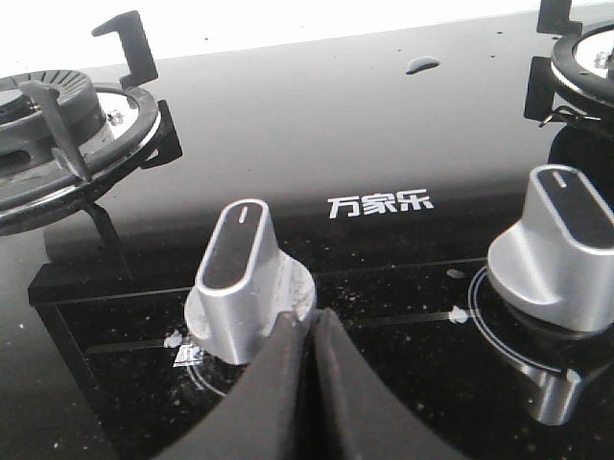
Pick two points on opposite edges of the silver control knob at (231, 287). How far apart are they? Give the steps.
True size ≈ 4.0 cm
Edges: (184, 316), (286, 254)
Size in pixels = √((286 - 184)² + (316 - 254)²) = 119 px
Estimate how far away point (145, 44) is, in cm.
35.9
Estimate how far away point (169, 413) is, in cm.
14.8
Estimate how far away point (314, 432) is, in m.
0.10
